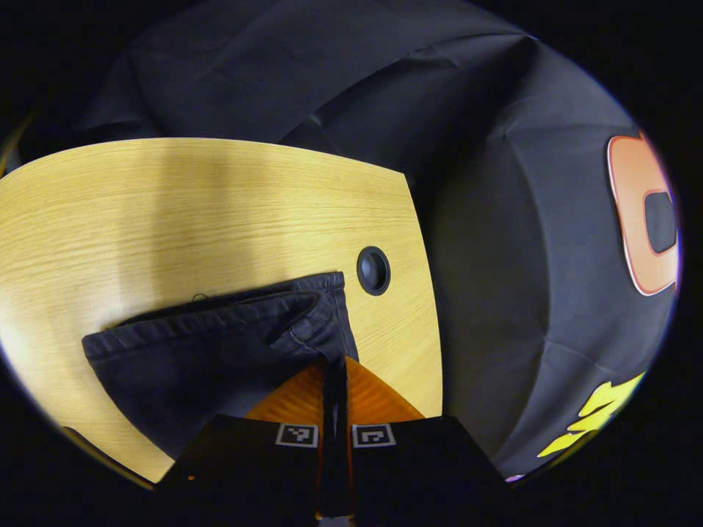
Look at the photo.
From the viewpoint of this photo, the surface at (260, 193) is 0.169 metres away.
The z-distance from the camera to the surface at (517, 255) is 0.280 metres.
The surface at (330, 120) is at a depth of 0.449 metres.
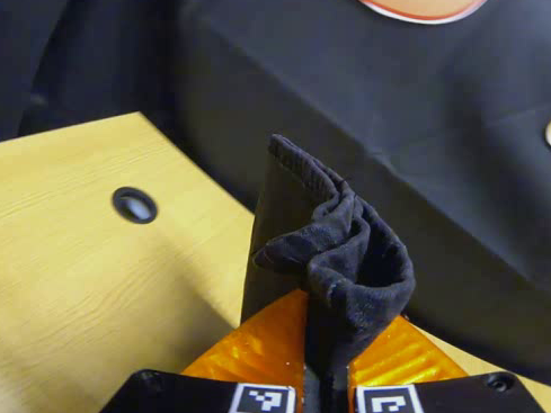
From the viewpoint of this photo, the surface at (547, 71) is 0.307 metres away.
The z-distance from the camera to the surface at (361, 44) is 0.368 metres.
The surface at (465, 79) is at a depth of 0.347 metres.
